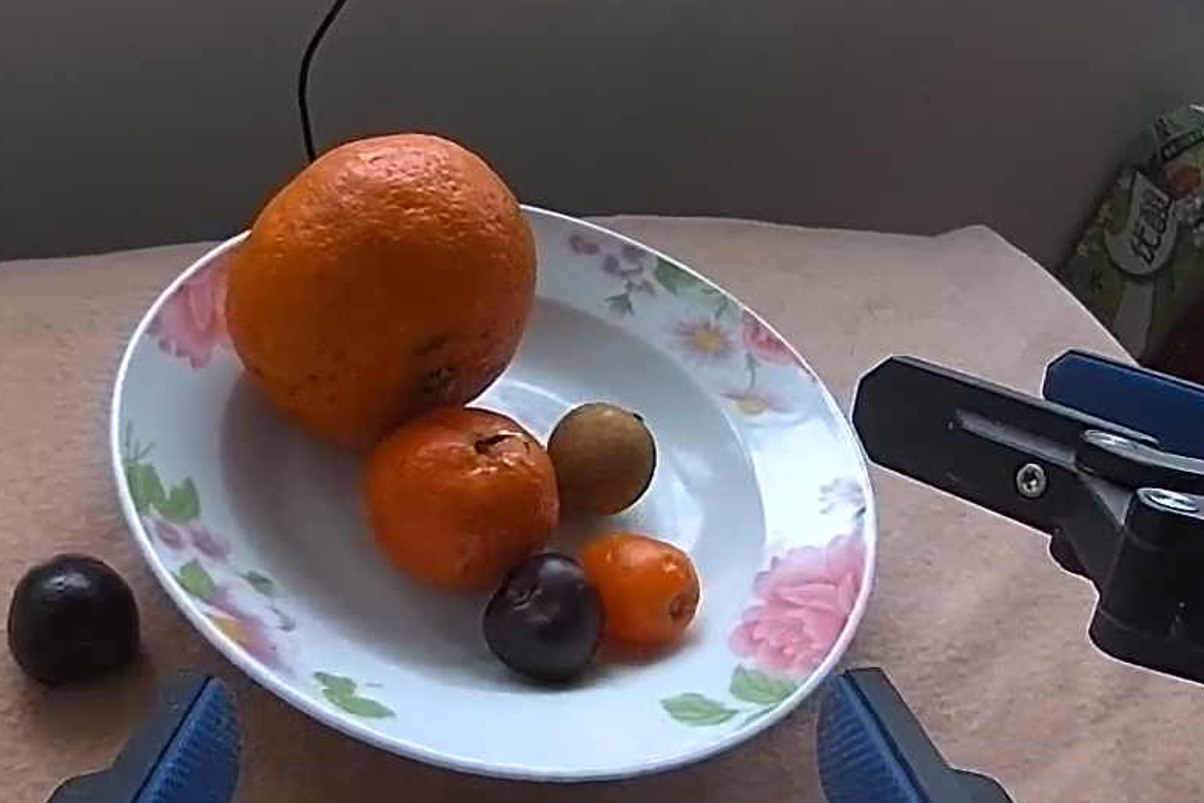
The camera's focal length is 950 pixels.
**Question:** Does the flowered white plate at (793, 486) appear somewhere other than left of the photo's centre?
**Answer:** yes

**Question:** To keep the part of the flowered white plate at (793, 486) in view, which half of the photo should you cover, the right or left?
**Answer:** left

**Question:** Suppose the wrist-camera picture is spun 180 degrees. Of the kumquat or the brown fruit at (597, 460), which ends up closer to the image's top?
**Answer:** the kumquat

**Question:** If a loop walks image rows from top to bottom, which of the brown fruit at (597, 460) or the dark plum does it hit last?
**Answer:** the dark plum

